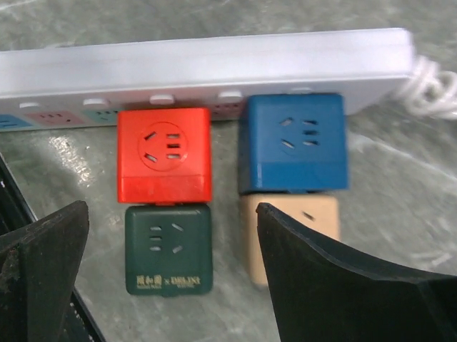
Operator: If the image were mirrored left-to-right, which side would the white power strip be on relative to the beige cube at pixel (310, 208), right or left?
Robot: Right.
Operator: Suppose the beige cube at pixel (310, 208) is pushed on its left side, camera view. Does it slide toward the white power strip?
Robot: No.
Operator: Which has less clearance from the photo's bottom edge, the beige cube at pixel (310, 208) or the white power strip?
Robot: The beige cube.
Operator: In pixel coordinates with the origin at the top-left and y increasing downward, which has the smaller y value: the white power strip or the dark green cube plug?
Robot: The white power strip.
